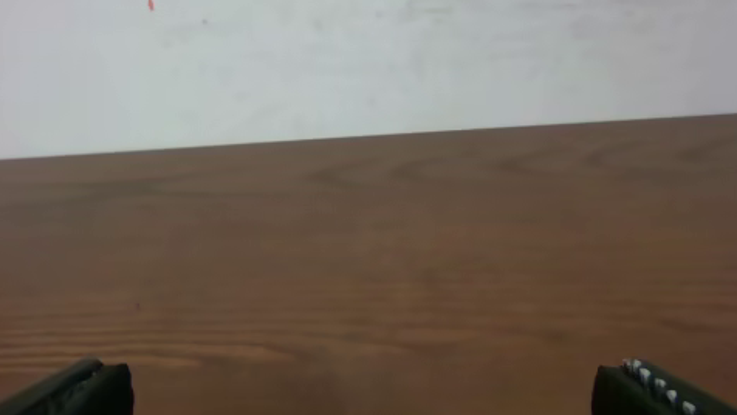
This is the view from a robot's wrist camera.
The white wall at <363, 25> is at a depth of five hundred fifty-five millimetres.
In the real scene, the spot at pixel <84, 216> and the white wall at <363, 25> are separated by three hundred forty-nine millimetres, point to point.
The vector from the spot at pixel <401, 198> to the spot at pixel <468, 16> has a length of two hundred twenty-eight millimetres.
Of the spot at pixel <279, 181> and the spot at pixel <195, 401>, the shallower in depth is the spot at pixel <195, 401>.
